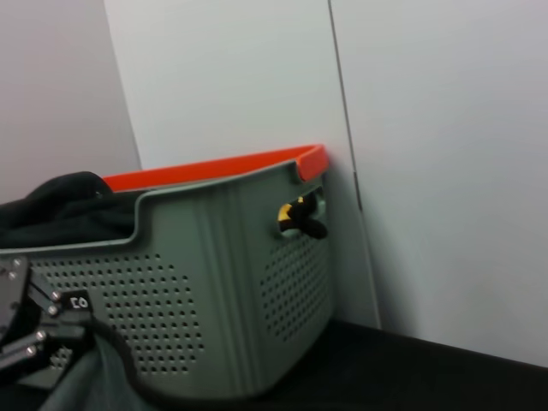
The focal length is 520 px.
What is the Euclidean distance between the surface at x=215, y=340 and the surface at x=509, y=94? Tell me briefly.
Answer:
32.9 cm or so.
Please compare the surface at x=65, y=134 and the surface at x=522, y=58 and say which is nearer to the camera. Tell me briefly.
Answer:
Should be the surface at x=522, y=58.
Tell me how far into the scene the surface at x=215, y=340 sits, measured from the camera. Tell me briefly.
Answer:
About 42.5 cm.
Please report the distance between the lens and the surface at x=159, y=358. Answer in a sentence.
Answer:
I'd estimate 44.9 cm.
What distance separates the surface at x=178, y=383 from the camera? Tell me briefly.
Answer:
Estimated at 44.7 cm.
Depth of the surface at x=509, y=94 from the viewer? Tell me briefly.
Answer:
45.9 cm from the camera.
